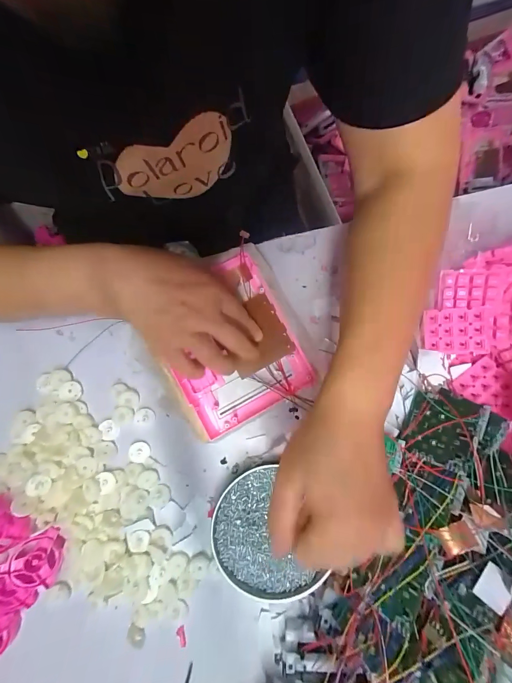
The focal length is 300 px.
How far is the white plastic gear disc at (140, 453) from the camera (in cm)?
34.6
